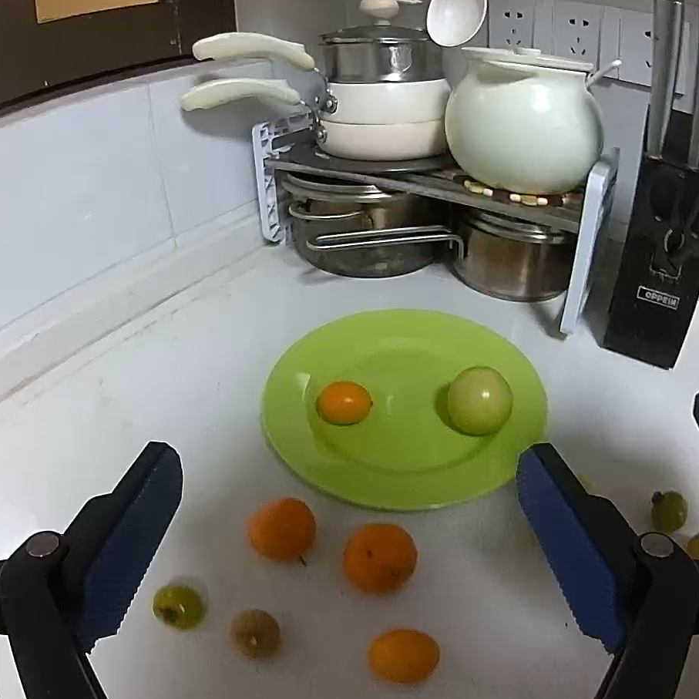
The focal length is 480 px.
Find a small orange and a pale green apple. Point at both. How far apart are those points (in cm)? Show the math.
Small orange: at (345, 402), depth ≈ 34.0 cm
Pale green apple: at (480, 400), depth ≈ 31.8 cm
Gap in the image plane ≈ 9.4 cm
Depth gap = 34.0 - 31.8 = 2.2 cm
Straight-line distance = √(gap in the image plane² + depth gap²) = √(9.4² + 2.2²) = 9.7 cm
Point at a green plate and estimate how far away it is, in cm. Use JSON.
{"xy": [405, 414], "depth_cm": 36.0}
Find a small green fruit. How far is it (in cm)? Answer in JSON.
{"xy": [179, 603], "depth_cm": 21.4}
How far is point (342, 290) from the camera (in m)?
0.528
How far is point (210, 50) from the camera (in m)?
0.405
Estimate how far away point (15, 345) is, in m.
0.386
